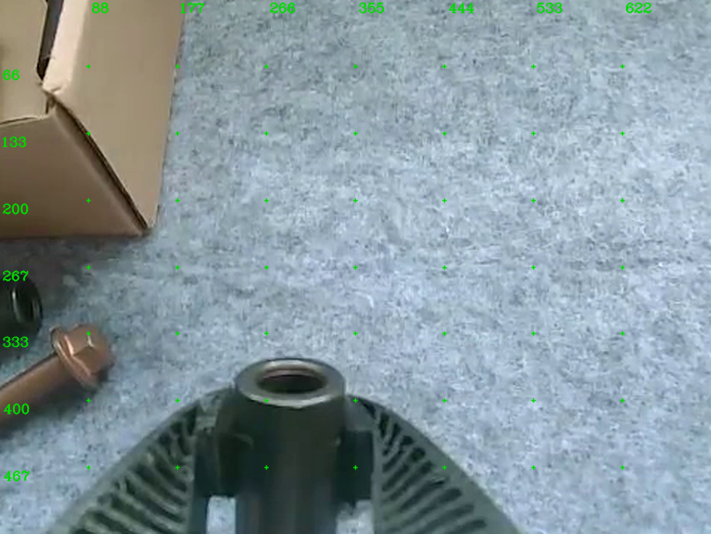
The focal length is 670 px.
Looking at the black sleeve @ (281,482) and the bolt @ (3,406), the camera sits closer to the black sleeve.
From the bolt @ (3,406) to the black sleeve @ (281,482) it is 12.4 cm.
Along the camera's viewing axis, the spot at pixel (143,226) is 21.8 cm out.
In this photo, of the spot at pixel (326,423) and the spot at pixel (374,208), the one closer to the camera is the spot at pixel (326,423).
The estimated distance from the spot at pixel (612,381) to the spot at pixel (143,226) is 15.1 cm.
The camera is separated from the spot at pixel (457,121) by 23.9 cm.
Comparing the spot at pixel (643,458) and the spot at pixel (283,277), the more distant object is the spot at pixel (283,277).
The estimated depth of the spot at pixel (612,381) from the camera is 19.5 cm.
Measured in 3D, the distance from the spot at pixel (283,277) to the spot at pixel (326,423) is 11.8 cm.
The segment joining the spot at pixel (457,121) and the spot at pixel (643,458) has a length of 12.4 cm.
